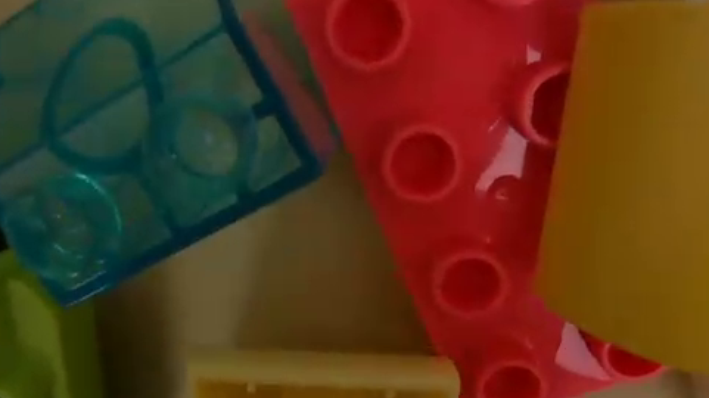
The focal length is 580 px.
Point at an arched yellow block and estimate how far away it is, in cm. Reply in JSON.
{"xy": [661, 239], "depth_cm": 5.3}
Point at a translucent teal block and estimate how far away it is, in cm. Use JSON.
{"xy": [149, 114], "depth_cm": 5.3}
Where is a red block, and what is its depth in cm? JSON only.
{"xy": [441, 33], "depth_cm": 6.6}
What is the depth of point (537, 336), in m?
0.08
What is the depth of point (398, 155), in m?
0.07
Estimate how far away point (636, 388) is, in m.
0.09
